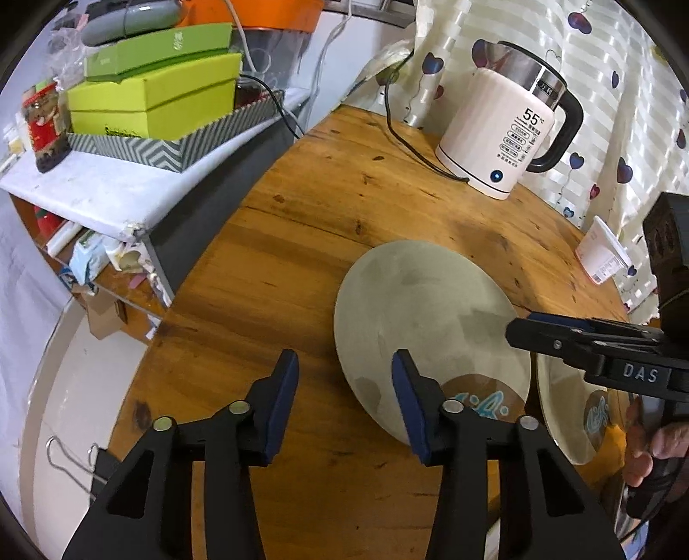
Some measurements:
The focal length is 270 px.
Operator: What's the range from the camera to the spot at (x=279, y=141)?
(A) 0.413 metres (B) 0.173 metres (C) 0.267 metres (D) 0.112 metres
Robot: A
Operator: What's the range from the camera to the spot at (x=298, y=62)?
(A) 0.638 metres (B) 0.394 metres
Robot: B
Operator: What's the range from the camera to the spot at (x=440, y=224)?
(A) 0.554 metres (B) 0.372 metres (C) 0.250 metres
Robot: C
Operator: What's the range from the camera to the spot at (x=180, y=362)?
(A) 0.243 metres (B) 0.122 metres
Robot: B
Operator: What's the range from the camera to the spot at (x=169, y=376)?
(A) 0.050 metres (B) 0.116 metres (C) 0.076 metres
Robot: B
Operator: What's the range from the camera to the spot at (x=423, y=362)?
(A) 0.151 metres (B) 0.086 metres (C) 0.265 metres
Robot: A
